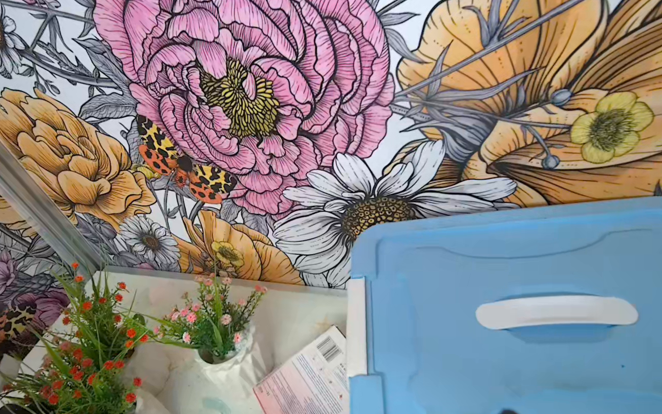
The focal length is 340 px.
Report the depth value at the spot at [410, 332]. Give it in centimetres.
approximately 28.5 cm
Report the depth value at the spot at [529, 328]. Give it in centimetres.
approximately 27.2 cm
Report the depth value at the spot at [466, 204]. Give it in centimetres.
approximately 43.0 cm
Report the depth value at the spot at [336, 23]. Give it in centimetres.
approximately 34.5 cm
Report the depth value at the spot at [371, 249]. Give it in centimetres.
approximately 36.1 cm
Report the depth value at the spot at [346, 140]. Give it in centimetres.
approximately 42.2 cm
